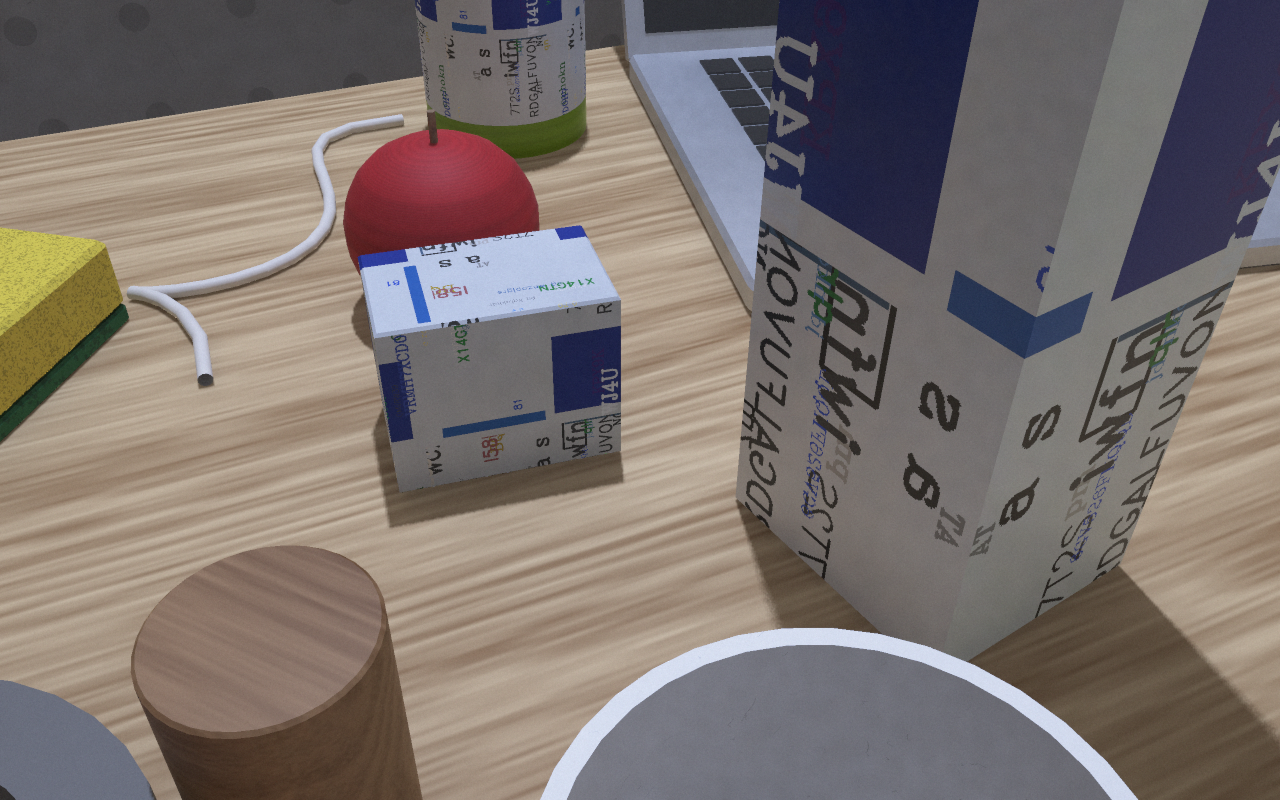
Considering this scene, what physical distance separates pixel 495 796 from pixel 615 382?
115 mm

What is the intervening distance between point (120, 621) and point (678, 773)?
0.169 meters

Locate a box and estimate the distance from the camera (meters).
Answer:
(494,354), 0.285 meters

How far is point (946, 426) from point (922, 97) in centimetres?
6.5

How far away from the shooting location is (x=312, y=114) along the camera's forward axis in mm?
501

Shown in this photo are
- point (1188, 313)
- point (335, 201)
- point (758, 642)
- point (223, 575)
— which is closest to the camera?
point (758, 642)

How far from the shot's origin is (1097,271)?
197 mm

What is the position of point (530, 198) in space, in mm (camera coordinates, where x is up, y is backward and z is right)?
(65, -354, -35)

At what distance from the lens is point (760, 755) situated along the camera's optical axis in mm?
167

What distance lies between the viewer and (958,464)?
8.77 inches

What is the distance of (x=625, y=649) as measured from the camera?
263mm

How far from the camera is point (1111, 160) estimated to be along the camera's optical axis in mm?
180

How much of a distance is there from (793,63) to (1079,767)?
0.473ft

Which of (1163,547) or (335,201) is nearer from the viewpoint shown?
(1163,547)

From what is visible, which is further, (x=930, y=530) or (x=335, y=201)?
(x=335, y=201)

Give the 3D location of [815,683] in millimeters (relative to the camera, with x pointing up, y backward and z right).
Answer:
(-40, -157, 25)

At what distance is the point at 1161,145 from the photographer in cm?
18.6

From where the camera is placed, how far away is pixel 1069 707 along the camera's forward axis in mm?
251
